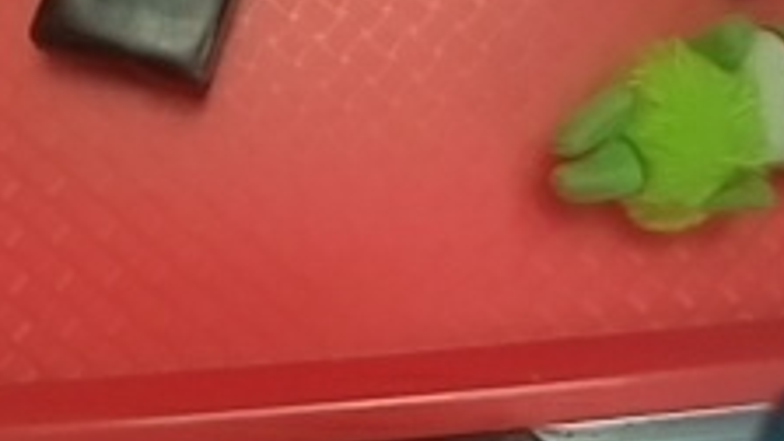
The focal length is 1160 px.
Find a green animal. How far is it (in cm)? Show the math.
Pixel: (708, 127)
Endpoints: (670, 39), (734, 213)
Apparent span = √((734 - 670)² + (213 - 39)²) = 185 px
Physical span ≈ 4.2 cm
Distance from the camera = focal length · physical span / apparent span = 1160 · 4.2 / 185 = 26.3 cm
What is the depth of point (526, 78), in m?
0.290
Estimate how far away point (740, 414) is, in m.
0.285
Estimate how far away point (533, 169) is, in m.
0.288
